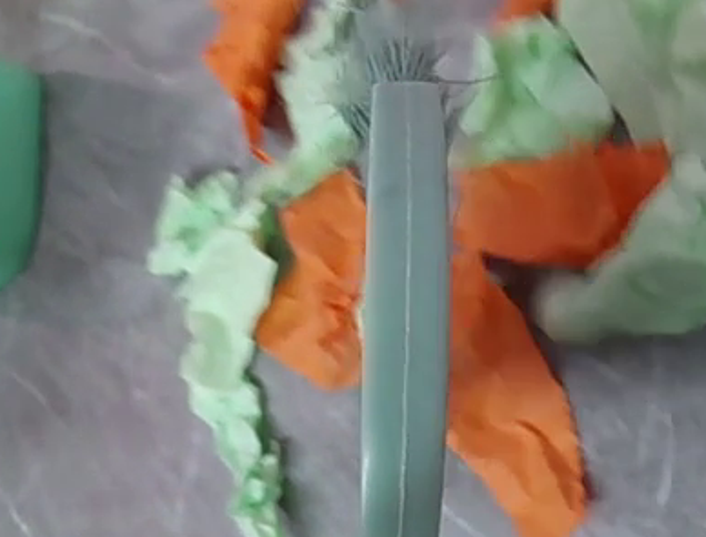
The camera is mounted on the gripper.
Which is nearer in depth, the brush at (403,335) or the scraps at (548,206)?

The brush

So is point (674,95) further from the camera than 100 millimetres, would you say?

Yes

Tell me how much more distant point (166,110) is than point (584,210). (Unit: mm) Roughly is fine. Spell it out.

One hundred ninety millimetres

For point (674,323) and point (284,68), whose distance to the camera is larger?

Point (284,68)

